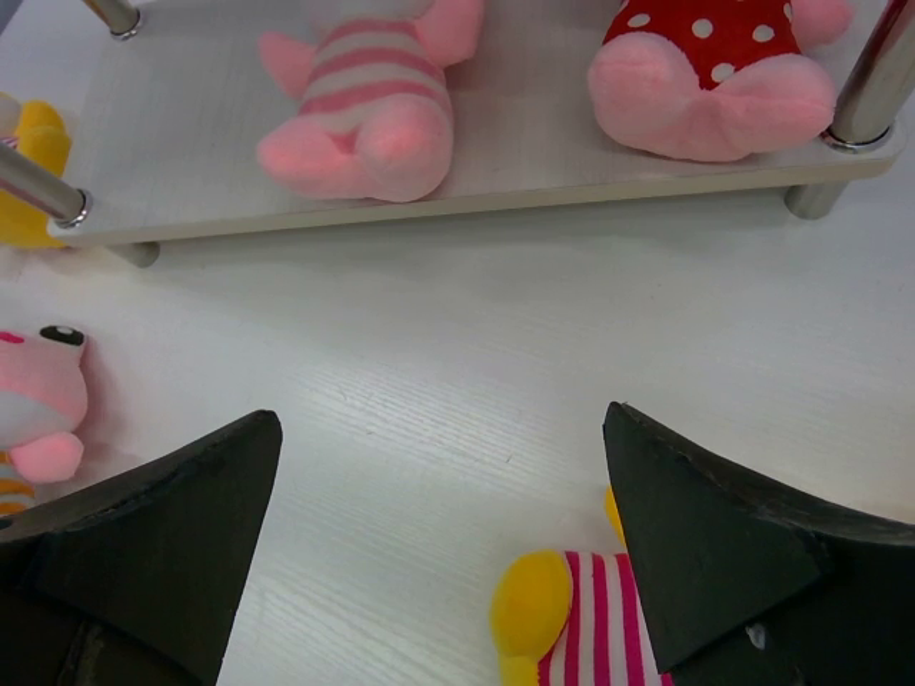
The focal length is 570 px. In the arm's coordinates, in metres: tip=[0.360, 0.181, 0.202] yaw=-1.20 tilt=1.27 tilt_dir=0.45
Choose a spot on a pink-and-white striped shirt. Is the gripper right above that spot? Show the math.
Pink-and-white striped shirt: at (602, 649)
Spot straight below the gripper: (534, 502)
Gap right in the picture ≈ 0.032 m
Gap up in the picture ≈ -0.065 m
Picture right, in the arm's axes = (cos(yaw), sin(yaw)) = (cos(-1.20), sin(-1.20)) = (0.362, -0.932)
Picture up, in the arm's axes = (-sin(yaw), cos(yaw)) = (0.932, 0.362)
Move = gap right × picture right + gap up × picture up = 0.032 × (0.362, -0.932) + (-0.065) × (0.932, 0.362) = (-0.049, -0.053) m
New position = tip + move = (0.360, 0.181) + (-0.049, -0.053) = (0.311, 0.128) m
Length of the move = √((-0.049)² + (-0.053)²) = 0.072 m
Lined up (within 0.02 m)? 0.072 ≥ 0.02, so no
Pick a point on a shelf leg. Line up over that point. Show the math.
Shelf leg: at (878, 89)
Spot straight below the gripper: (534, 502)
Gap right in the picture ≈ 0.164 m
Gap up in the picture ≈ 0.145 m
Picture right, in the arm's axes = (cos(yaw), sin(yaw)) = (cos(-1.20), sin(-1.20)) = (0.362, -0.932)
Picture up, in the arm's axes = (-sin(yaw), cos(yaw)) = (0.932, 0.362)
Move = gap right × picture right + gap up × picture up = 0.164 × (0.362, -0.932) + 0.145 × (0.932, 0.362) = (0.195, -0.100) m
New position = tip + move = (0.360, 0.181) + (0.195, -0.100) = (0.555, 0.081) m
Length of the move = √(0.195² + (-0.100)²) = 0.219 m
Lined up already (within 0.02 m)? 0.219 ≥ 0.02, so no
